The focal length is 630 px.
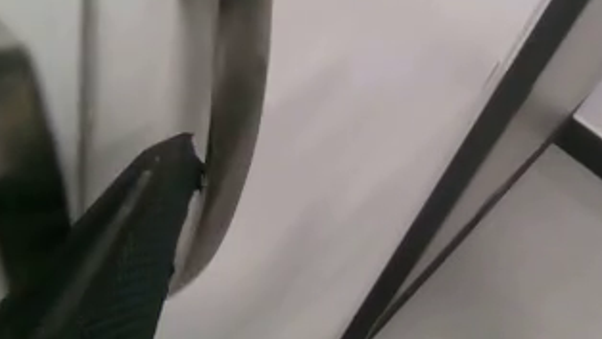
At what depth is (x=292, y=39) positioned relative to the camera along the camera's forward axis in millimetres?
177

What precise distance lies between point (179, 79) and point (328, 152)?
11.2cm

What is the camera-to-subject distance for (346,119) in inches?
9.54

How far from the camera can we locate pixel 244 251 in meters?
0.245

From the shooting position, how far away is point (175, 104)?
0.498 feet

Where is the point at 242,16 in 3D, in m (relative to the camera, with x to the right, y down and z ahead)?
(-0.012, -0.031, 0.130)

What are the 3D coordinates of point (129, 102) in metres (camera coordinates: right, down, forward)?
(-0.036, -0.014, 0.139)

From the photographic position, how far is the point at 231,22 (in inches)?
5.12

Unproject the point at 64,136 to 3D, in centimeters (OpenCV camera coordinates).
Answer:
(-4.6, -0.6, 13.0)

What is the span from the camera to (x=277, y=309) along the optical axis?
1.066 feet

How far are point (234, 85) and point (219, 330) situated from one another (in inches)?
6.31

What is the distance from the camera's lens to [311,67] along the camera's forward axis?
19.6cm

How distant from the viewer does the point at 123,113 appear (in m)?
0.140

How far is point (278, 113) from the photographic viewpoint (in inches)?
7.81
